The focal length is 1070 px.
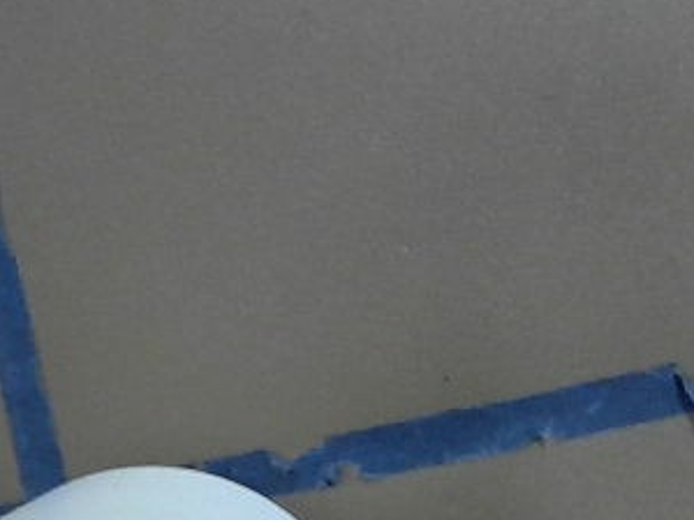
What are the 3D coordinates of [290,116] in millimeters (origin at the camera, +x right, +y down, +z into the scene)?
(-11, -28, 208)

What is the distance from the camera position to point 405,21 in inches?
8.14

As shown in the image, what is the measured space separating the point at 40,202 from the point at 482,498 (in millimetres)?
104

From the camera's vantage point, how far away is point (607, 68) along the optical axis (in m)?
0.204

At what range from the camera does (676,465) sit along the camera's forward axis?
7.91 inches

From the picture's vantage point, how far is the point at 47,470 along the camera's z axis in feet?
0.690

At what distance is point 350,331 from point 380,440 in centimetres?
2.2

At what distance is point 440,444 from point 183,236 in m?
0.064

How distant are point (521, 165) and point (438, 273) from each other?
0.084 ft

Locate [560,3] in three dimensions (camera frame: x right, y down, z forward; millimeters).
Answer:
(40, -48, 205)

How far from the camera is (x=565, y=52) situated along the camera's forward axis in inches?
8.05

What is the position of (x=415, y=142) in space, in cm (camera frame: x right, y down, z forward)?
(1.3, -2.3, 20.6)

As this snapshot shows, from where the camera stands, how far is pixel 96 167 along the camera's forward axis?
0.692 feet

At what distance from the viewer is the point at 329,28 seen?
208mm

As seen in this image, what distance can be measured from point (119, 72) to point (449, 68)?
0.213ft

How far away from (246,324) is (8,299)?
0.162ft

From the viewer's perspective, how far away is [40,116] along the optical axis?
0.696 feet

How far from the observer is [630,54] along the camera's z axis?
0.203m
